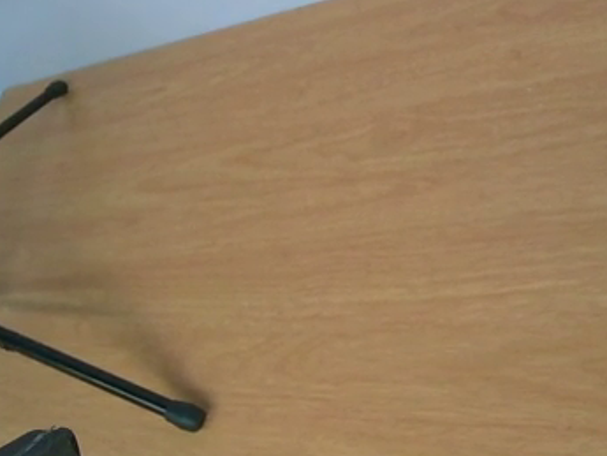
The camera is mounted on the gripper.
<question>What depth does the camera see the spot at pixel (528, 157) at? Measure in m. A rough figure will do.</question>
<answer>0.45 m.</answer>
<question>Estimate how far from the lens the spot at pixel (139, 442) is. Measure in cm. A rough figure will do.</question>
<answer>52 cm.</answer>
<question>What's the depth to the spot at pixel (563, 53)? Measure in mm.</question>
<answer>480 mm.</answer>
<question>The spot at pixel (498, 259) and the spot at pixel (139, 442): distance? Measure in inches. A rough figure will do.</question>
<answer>12 in.</answer>
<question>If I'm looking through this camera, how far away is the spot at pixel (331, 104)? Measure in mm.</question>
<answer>588 mm.</answer>
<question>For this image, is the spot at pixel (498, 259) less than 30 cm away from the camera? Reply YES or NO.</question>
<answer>NO.</answer>
